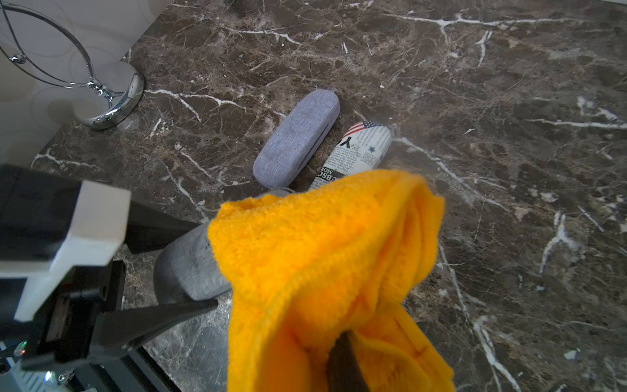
For the grey case located at x=295, y=140 versus the cloth located at x=323, y=256 in the camera frame, the vertical direction is up.
With the cloth located at x=323, y=256 as reference, camera depth of the grey case located at x=295, y=140: farther.
